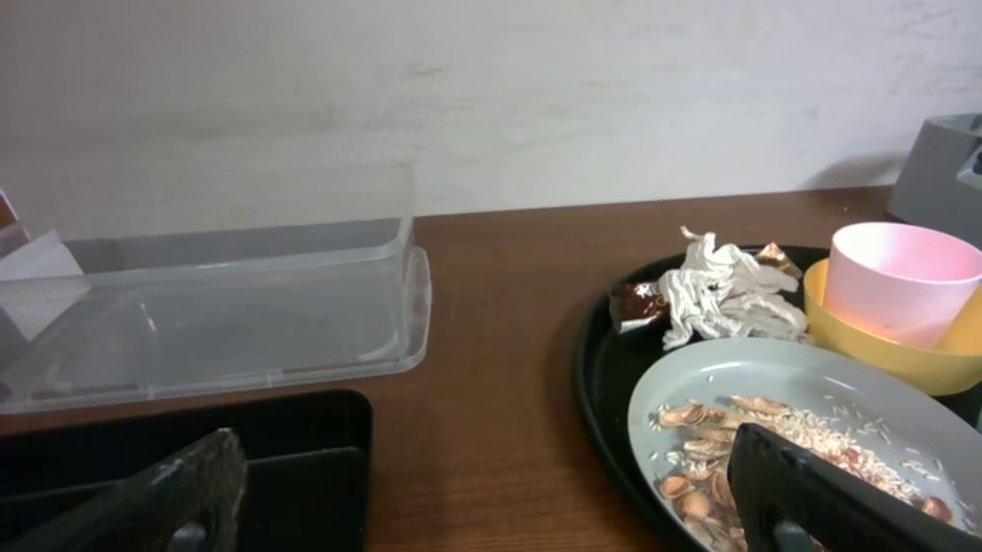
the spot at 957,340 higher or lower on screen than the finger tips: higher
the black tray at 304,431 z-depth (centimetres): 30.6
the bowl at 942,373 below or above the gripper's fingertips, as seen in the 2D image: above
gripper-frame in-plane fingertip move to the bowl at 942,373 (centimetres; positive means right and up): [27.6, -11.3]
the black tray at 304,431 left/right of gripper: left
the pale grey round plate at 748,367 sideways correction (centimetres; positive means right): 17.8
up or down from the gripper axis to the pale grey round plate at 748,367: down
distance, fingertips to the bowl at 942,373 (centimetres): 34.6
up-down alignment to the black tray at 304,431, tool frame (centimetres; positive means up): -14.8
